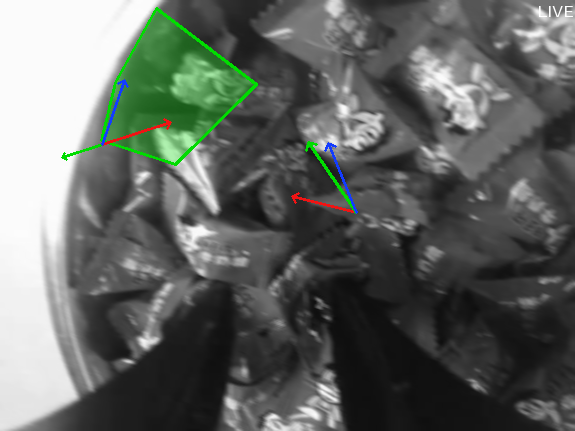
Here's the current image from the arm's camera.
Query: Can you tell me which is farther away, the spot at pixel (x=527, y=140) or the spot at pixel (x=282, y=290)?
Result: the spot at pixel (x=282, y=290)
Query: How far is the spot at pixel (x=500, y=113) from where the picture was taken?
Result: 3.9 inches
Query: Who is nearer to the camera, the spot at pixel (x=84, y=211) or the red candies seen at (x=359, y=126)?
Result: the red candies seen at (x=359, y=126)
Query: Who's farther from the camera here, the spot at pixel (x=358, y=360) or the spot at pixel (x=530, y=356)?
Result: the spot at pixel (x=530, y=356)
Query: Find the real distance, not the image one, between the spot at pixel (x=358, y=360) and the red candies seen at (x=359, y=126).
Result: 2.2 inches
